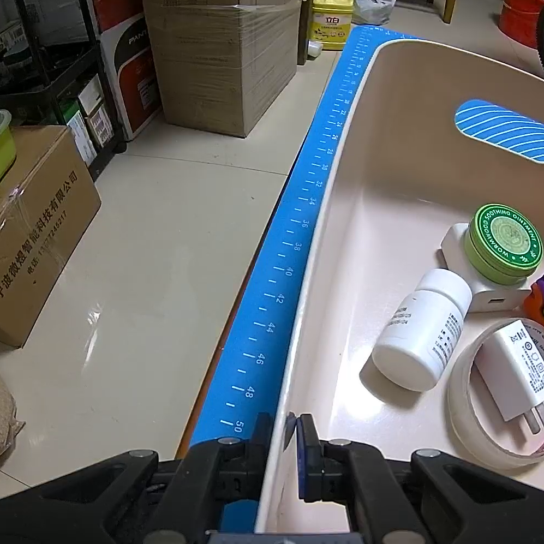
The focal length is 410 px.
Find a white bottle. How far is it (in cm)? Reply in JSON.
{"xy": [422, 330], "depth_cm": 19.1}
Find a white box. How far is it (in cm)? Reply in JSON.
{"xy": [485, 292], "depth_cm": 21.4}
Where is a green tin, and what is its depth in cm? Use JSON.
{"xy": [504, 243], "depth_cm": 20.4}
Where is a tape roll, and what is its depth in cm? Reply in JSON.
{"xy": [464, 422], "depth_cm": 19.6}
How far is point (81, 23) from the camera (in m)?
0.585
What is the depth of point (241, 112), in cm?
86.5
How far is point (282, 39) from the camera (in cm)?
85.4
